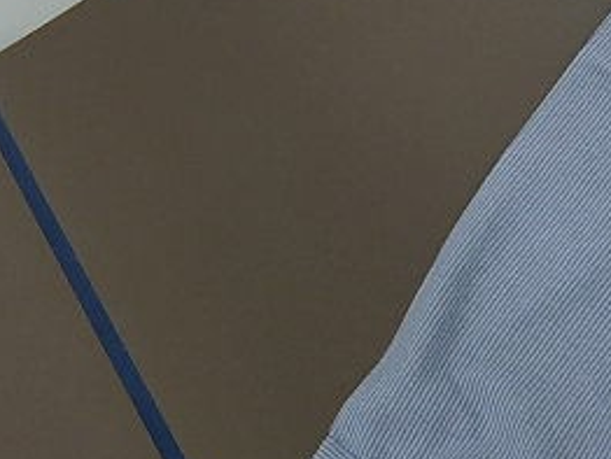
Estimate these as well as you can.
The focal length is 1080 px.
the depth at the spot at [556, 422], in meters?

approx. 0.50 meters

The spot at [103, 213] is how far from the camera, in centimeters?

approx. 61 centimeters

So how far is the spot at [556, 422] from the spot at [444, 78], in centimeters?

approx. 20 centimeters

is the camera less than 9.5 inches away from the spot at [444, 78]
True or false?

false

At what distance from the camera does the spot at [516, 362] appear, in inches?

approx. 21 inches

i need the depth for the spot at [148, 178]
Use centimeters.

approx. 61 centimeters

